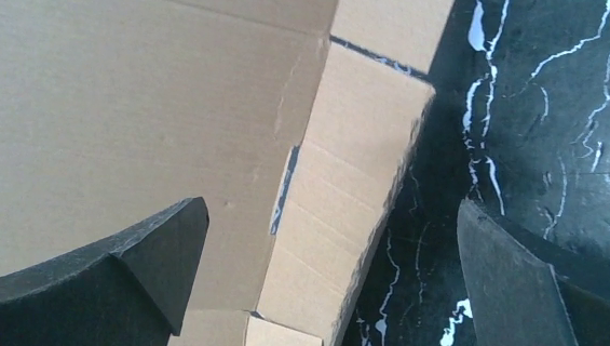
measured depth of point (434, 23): 20.0cm
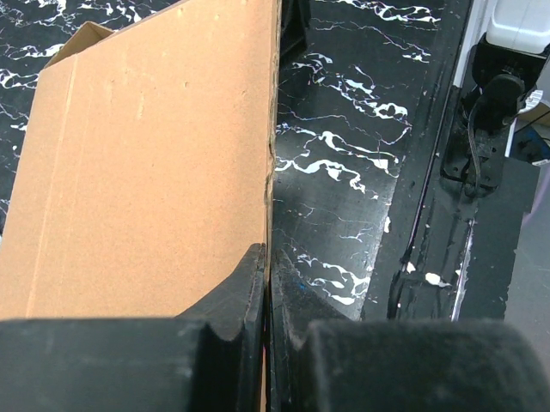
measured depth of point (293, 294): 9.2cm
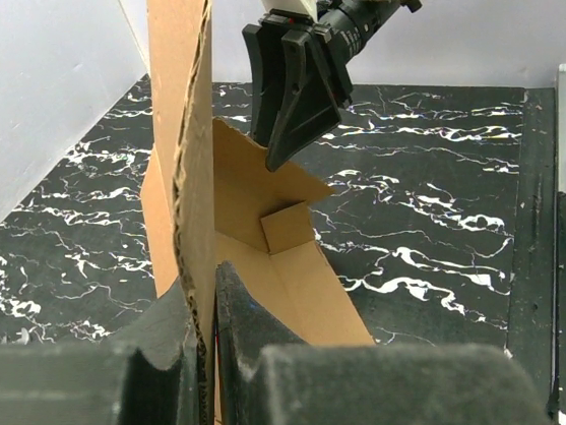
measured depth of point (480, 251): 49.3cm
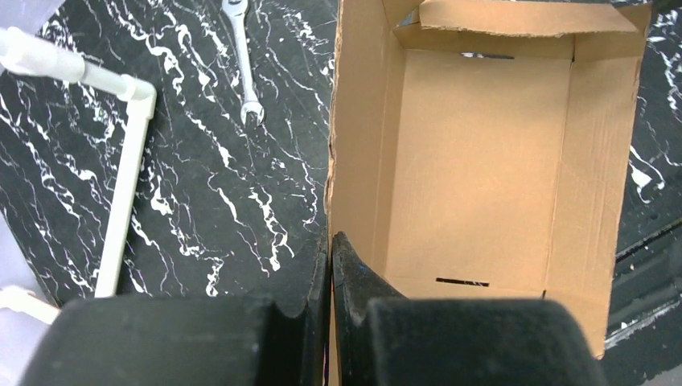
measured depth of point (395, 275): 42.0cm
